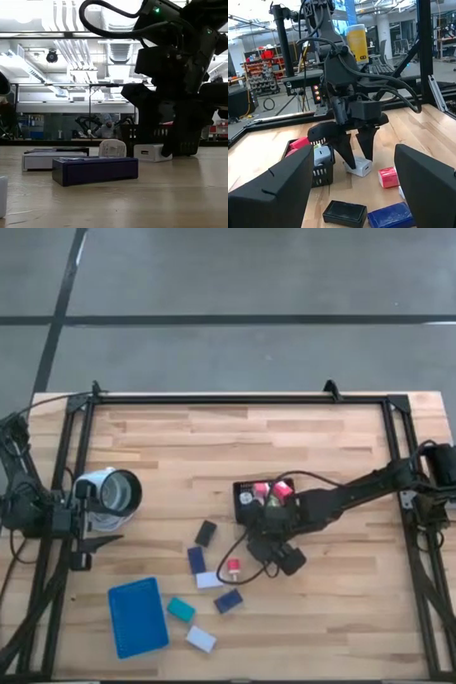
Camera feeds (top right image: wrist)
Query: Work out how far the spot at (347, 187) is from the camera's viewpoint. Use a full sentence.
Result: The camera is separated from the spot at (347, 187) by 38.0 cm.
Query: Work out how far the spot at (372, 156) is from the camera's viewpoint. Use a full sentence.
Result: The camera is separated from the spot at (372, 156) by 44.1 cm.
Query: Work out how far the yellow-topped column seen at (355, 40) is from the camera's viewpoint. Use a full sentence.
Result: The camera is separated from the yellow-topped column seen at (355, 40) by 113.7 cm.
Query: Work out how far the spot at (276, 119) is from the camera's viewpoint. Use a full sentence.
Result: The camera is separated from the spot at (276, 119) by 84.8 cm.
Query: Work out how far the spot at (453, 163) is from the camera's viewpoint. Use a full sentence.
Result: The camera is separated from the spot at (453, 163) by 39.8 cm.
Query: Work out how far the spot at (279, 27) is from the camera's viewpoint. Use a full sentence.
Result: The camera is separated from the spot at (279, 27) by 103.8 cm.
